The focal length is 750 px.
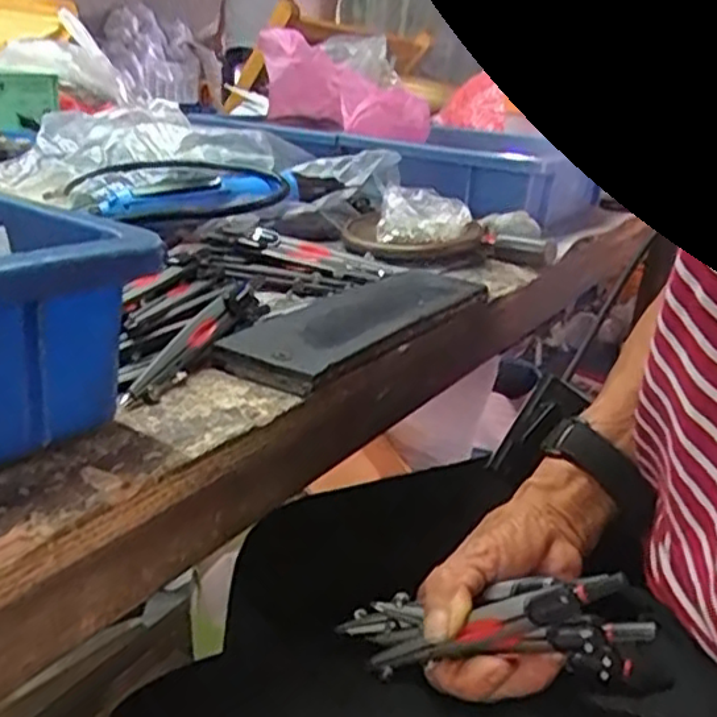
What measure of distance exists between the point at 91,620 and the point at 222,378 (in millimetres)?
128

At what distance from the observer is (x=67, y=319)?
0.25 meters

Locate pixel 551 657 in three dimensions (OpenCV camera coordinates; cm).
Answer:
(8.3, 12.8, 32.4)

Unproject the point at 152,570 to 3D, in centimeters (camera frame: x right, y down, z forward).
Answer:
(-7.5, 7.7, 27.4)

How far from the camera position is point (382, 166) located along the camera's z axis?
0.70 metres

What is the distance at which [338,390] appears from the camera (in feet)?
1.19

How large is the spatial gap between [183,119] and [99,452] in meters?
0.66

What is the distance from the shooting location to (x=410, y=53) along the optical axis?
1715 millimetres

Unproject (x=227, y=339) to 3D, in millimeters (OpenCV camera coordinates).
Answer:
(-64, -9, 370)

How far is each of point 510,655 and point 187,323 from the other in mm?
214

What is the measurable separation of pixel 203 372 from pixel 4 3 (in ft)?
4.80

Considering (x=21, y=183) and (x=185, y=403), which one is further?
(x=21, y=183)

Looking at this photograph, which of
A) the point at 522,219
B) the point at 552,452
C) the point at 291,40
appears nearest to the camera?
the point at 552,452

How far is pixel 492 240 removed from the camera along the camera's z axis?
64.1cm

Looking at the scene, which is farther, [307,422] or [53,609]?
[307,422]

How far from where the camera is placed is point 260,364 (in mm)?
349

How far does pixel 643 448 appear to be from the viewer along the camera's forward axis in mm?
349

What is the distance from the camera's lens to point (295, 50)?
2.787ft

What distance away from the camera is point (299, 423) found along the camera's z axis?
0.34 m

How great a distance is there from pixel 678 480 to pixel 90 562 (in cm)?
23.3

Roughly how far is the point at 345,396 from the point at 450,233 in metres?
0.28

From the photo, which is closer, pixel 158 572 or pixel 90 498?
pixel 90 498

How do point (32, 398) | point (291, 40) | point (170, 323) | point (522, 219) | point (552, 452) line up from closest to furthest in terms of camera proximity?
point (32, 398) < point (170, 323) < point (552, 452) < point (522, 219) < point (291, 40)
